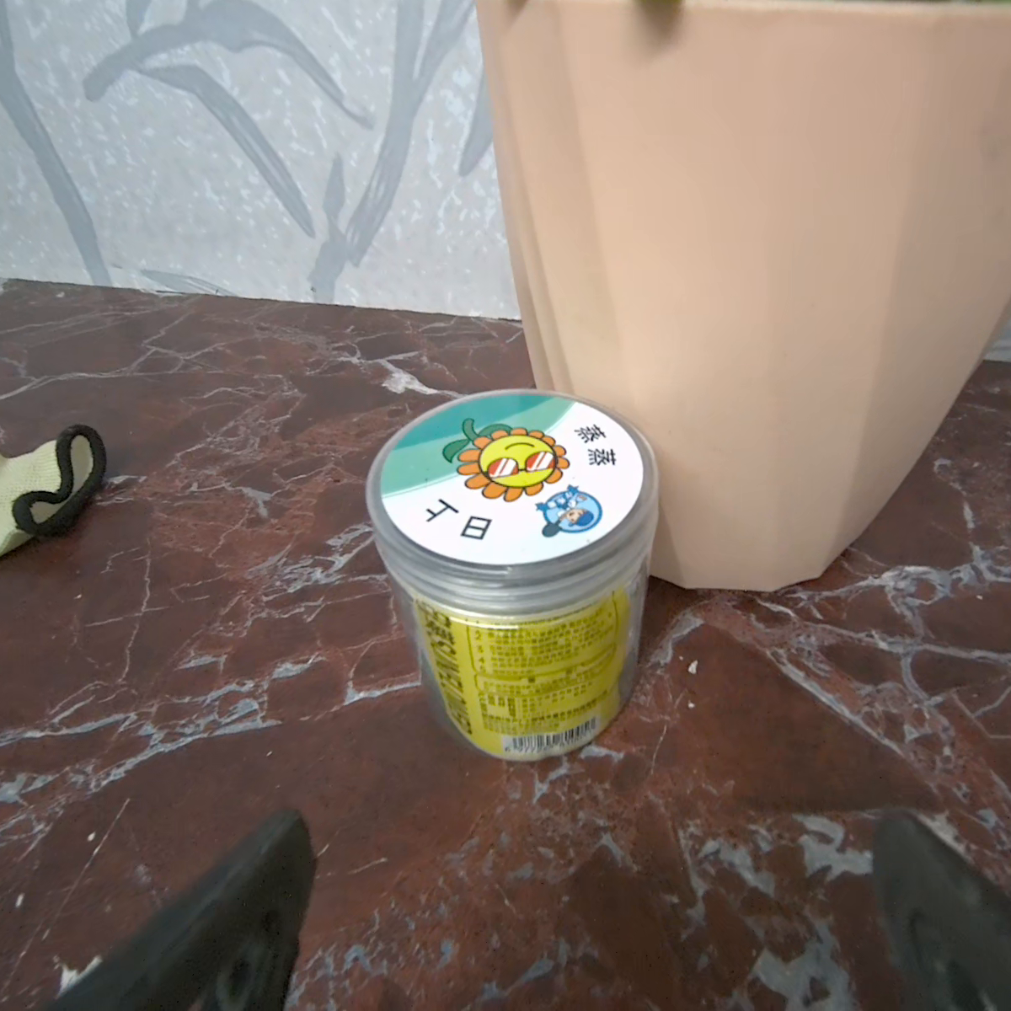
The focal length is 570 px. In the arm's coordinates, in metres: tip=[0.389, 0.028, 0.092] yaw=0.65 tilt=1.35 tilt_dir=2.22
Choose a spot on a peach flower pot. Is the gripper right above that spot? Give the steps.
Peach flower pot: pixel (778, 289)
Spot straight below the gripper: (585, 988)
Gap right in the image ≈ 0.046 m
Gap up in the image ≈ 0.104 m
Image right, in the arm's axes = (cos(yaw), sin(yaw)) = (cos(0.65), sin(0.65)) = (0.796, 0.605)
Image up, in the arm's axes = (-sin(yaw), cos(yaw)) = (-0.605, 0.796)
Move = gap right · image right + gap up · image up = 0.046 · (0.796, 0.605) + 0.104 · (-0.605, 0.796) = (-0.026, 0.111) m
Target = tip + move = (0.389, 0.028) + (-0.026, 0.111) = (0.363, 0.139) m
Length of the move = √((-0.026)² + 0.111²) = 0.114 m
Lined up (within 0.02 m)? 0.114 ≥ 0.02, so no
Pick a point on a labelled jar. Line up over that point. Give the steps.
Labelled jar: pixel (510, 569)
Spot straight below the gripper: (585, 988)
Gap right in the image ≈ -0.021 m
Gap up in the image ≈ 0.057 m
Image right, in the arm's axes = (cos(yaw), sin(yaw)) = (cos(0.65), sin(0.65)) = (0.796, 0.605)
Image up, in the arm's axes = (-sin(yaw), cos(yaw)) = (-0.605, 0.796)
Move = gap right · image right + gap up · image up = -0.021 · (0.796, 0.605) + 0.057 · (-0.605, 0.796) = (-0.051, 0.033) m
Target = tip + move = (0.389, 0.028) + (-0.051, 0.033) = (0.338, 0.061) m
Length of the move = √((-0.051)² + 0.033²) = 0.061 m
Lined up to begin with (within 0.02 m)? 0.061 ≥ 0.02, so no
